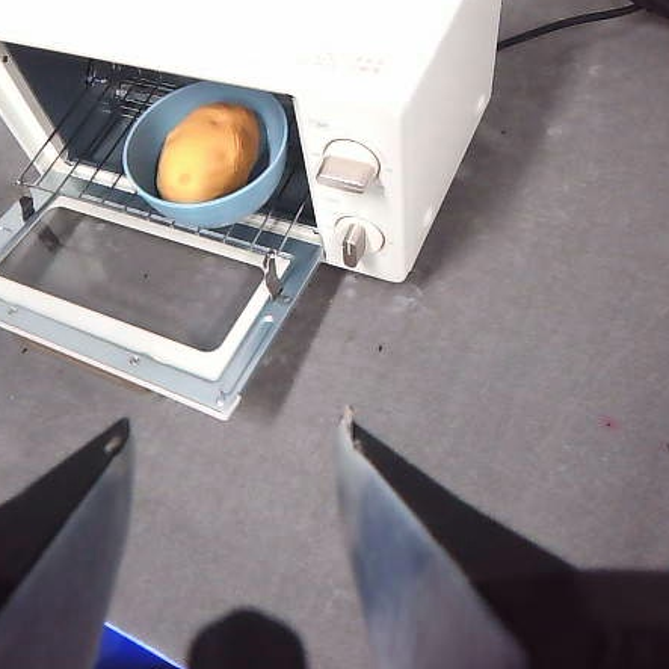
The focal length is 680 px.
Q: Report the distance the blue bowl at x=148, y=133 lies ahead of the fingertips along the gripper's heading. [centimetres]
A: 40.0 cm.
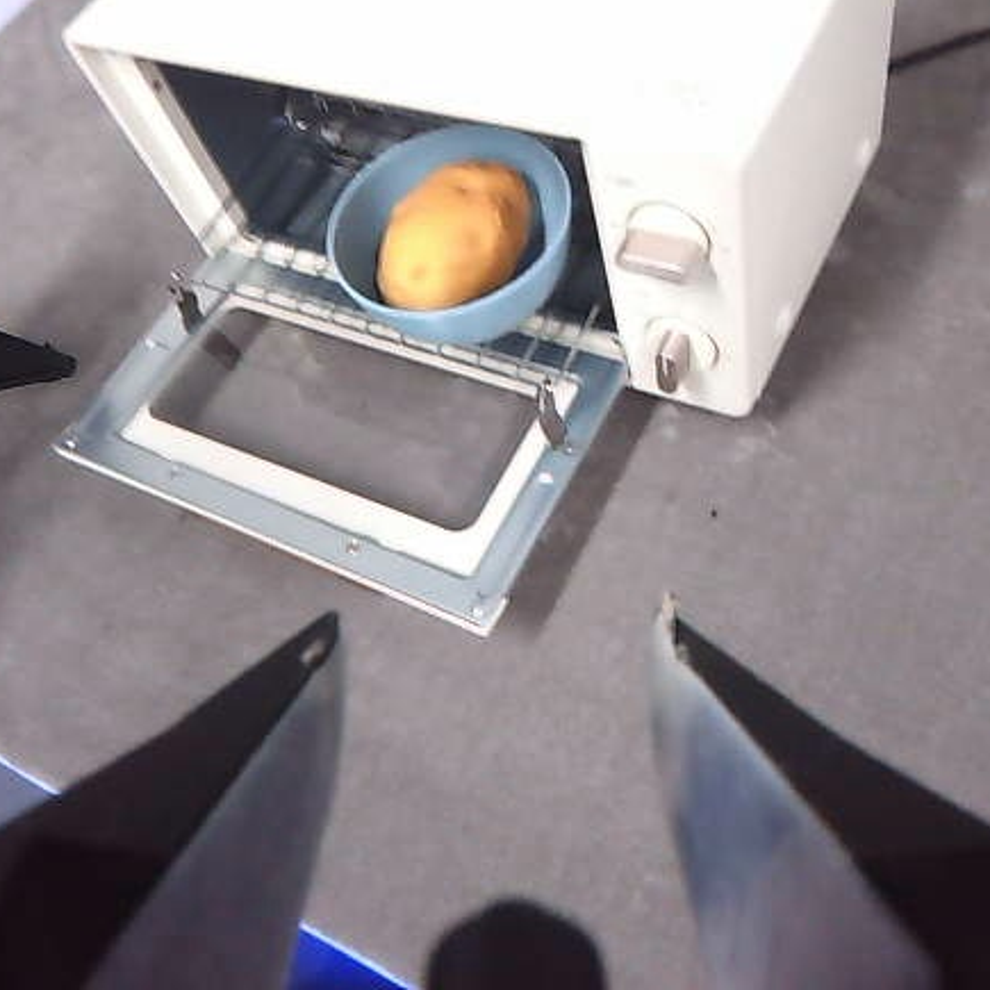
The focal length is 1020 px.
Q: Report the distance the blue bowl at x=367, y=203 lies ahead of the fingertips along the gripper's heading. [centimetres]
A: 40.7 cm.
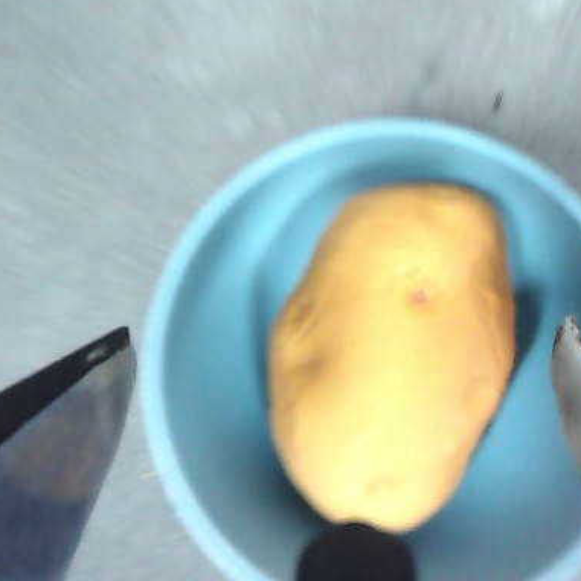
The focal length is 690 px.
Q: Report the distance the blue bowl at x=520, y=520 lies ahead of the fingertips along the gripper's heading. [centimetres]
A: 2.4 cm.
